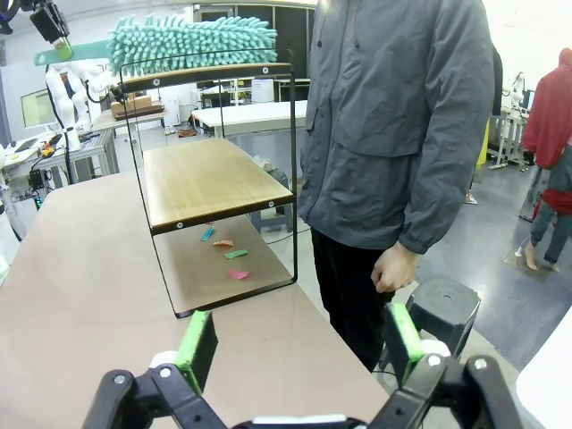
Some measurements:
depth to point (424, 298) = 1.103 m
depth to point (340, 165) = 0.603 m
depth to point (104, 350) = 0.393 m
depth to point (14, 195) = 1.920 m
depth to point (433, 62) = 0.433 m
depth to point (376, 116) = 0.524 m
